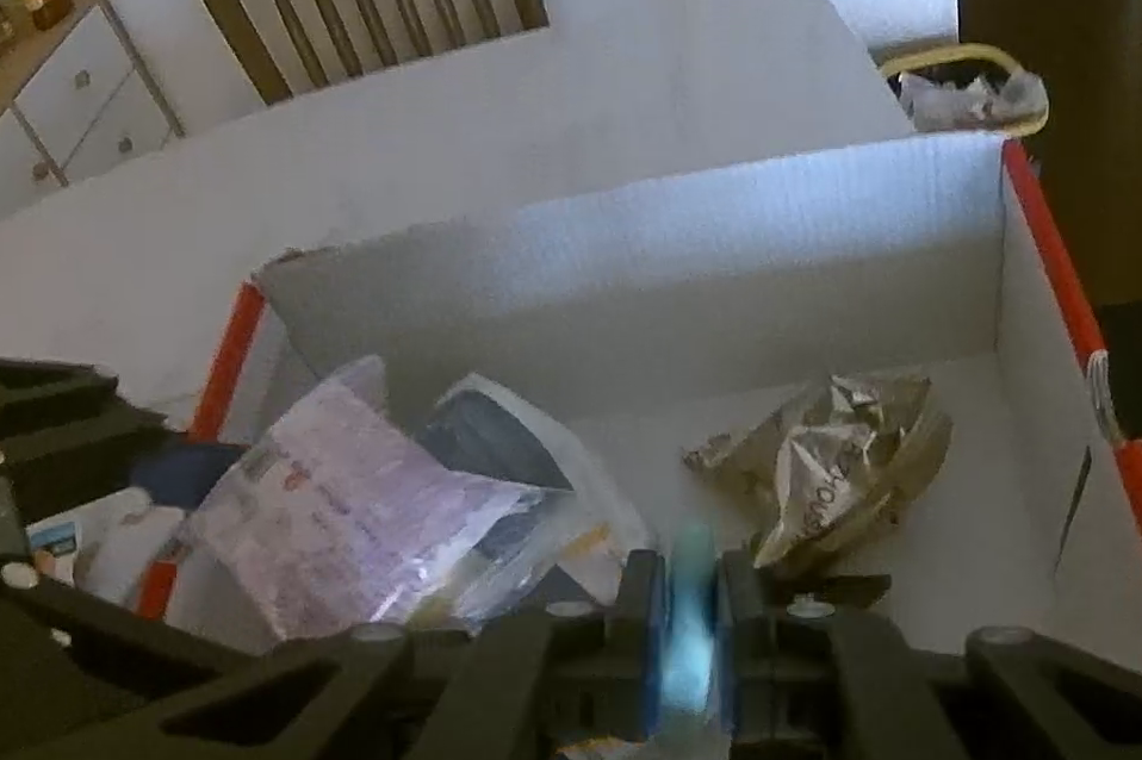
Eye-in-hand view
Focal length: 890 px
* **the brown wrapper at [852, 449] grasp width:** 5.1cm
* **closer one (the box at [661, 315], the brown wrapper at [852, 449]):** the brown wrapper
